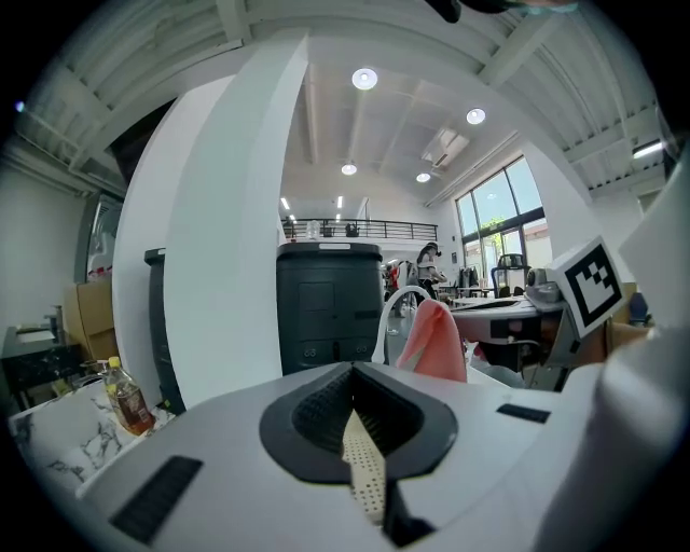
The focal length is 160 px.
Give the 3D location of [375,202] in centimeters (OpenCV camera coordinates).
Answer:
(107.3, -294.9, 578.4)

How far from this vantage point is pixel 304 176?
17.159 feet

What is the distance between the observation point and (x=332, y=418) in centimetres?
7.7

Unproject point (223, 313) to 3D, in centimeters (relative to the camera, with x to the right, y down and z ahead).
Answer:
(-24.4, 6.6, 27.3)

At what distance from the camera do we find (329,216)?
600.1 cm

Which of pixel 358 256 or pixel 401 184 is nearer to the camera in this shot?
pixel 358 256

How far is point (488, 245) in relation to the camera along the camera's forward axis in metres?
4.131

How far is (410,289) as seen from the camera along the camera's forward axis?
0.386m

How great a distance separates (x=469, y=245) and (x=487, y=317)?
21.050 feet

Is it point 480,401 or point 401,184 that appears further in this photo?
point 401,184

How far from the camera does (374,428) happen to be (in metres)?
0.076

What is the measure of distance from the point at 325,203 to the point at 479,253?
5719 millimetres

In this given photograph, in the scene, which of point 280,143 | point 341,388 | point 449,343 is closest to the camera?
point 341,388

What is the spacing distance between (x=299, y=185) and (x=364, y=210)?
2.631 meters

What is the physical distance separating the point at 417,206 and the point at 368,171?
2.382 metres

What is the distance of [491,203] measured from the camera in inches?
149.94

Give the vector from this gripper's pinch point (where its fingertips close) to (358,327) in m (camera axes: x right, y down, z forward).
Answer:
(0.041, 0.160, 0.601)

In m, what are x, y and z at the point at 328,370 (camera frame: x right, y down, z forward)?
(-0.012, 0.056, 0.093)

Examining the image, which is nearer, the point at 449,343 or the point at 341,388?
the point at 341,388

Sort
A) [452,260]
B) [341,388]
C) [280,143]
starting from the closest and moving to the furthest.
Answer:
[341,388]
[280,143]
[452,260]

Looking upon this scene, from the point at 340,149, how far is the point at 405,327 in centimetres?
566.5

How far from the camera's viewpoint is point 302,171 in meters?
5.147

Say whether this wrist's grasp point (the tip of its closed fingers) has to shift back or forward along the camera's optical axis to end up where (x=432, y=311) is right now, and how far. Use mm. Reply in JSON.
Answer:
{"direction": "forward", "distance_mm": 55}

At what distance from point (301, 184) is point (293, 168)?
0.669 meters

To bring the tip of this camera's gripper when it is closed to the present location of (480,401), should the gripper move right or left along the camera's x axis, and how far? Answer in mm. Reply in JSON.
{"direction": "right", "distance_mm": 48}

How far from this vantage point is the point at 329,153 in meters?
4.707

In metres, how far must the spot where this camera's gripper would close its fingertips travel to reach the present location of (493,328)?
0.137
